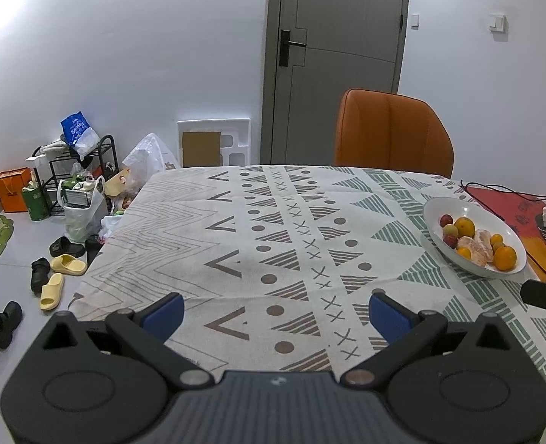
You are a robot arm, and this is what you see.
(1) What's the z-distance of the tabletop at (243, 240) from the camera in inches? No need to be exact.
Solution: It's 15 in away.
(2) What's the z-distance of point (330, 334) from the camera in inches? No need to be exact.
Solution: It's 10 in away.
(3) What's the z-distance of point (65, 89) from the camera in inches? No need to be exact.
Solution: It's 53 in away.
(4) What's the z-distance of point (263, 195) from the camera in inches? No need to be exact.
Solution: It's 19 in away.
(5) What's the z-distance of point (149, 157) from the camera in inches? No need to be exact.
Solution: It's 58 in away.
(6) What's the z-distance of point (262, 173) from the camera in inches? No need to be exact.
Solution: It's 22 in away.
(7) how far apart the tabletop at (243, 240) and point (65, 89)
Use inches. No need to be exact.
Solution: It's about 74 in.
